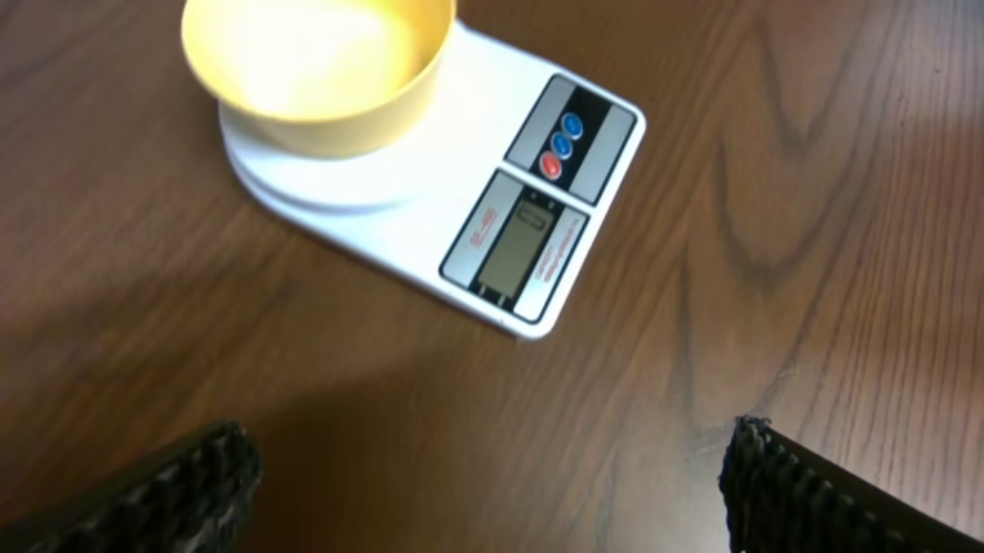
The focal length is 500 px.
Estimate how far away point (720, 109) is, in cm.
30.8
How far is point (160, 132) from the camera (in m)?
0.29
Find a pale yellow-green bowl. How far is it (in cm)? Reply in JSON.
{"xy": [323, 66], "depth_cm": 25.5}
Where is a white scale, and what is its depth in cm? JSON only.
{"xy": [452, 206], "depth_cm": 25.3}
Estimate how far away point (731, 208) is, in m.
0.28
